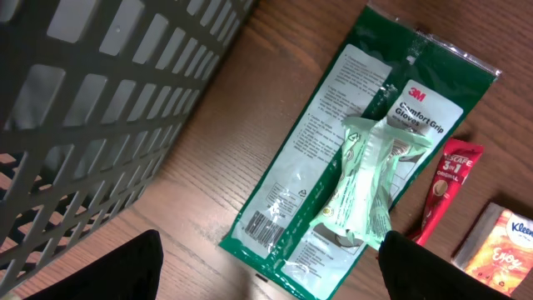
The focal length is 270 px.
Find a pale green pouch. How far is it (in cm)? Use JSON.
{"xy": [354, 215], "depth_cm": 24.5}
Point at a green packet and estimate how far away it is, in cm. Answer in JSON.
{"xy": [400, 77], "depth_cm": 26.1}
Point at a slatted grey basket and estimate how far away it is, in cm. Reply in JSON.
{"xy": [110, 61], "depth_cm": 11.5}
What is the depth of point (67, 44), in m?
0.090
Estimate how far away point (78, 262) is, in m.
0.350
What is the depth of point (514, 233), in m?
0.248
